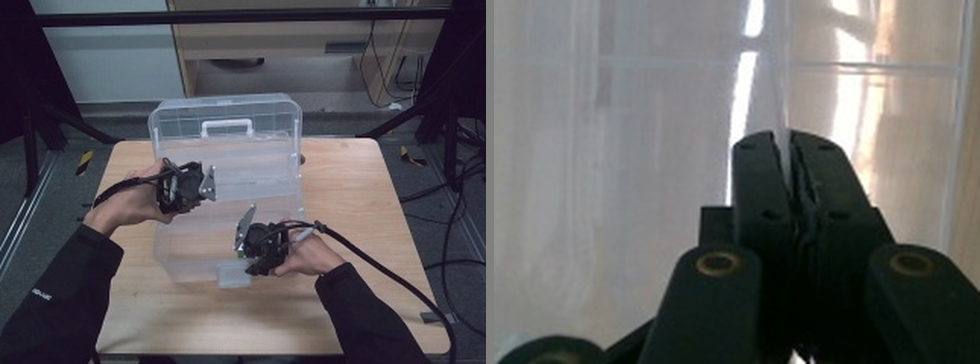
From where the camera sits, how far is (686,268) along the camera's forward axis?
7.3 centimetres

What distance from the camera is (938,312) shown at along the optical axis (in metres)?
0.063

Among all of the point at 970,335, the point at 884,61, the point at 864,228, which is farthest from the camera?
the point at 884,61

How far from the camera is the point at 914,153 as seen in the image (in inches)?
10.73

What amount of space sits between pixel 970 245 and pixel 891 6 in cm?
12.4

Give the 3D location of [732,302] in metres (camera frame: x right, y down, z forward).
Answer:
(-0.001, 0.014, 0.066)

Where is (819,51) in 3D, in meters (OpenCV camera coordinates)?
(0.043, -0.069, 0.283)

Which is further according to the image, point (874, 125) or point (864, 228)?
point (874, 125)

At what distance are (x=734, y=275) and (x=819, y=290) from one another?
1.6cm

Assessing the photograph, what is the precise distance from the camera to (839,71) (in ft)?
0.920

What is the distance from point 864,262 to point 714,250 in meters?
0.022

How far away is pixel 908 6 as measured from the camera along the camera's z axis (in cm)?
26.2

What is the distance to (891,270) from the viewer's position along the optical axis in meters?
0.071

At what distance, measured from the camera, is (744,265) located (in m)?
0.074

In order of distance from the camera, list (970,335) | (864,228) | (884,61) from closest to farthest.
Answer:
(970,335), (864,228), (884,61)

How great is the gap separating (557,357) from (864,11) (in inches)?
9.88

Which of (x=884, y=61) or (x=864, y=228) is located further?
(x=884, y=61)

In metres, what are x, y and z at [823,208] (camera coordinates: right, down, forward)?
(0.013, 0.004, 0.084)

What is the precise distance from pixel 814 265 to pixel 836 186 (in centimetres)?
1.7

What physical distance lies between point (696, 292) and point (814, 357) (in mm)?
26

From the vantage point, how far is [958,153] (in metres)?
0.264

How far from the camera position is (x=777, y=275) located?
0.083 m
